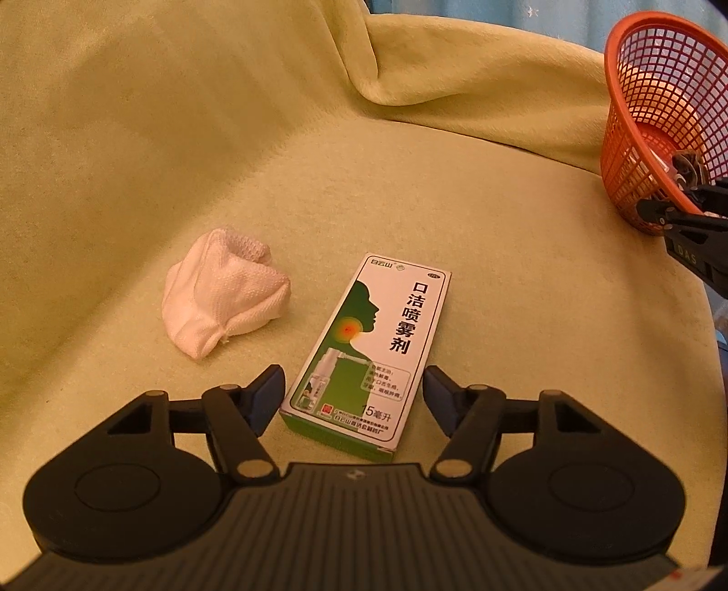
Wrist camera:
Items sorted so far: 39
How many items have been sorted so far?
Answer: 39 items
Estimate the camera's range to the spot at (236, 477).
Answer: The spot at (236, 477) sits about 5.7 cm away.
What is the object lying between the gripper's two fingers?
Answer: A box with Chinese writing
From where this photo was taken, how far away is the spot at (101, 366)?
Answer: I'd estimate 19.4 cm.
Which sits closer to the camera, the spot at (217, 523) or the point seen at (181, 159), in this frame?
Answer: It looks like the spot at (217, 523) is nearer.
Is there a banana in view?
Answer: No, there isn't.
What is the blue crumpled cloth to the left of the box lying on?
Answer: The crumpled cloth is pale pink, not blue; it lies on yellowish fabric.
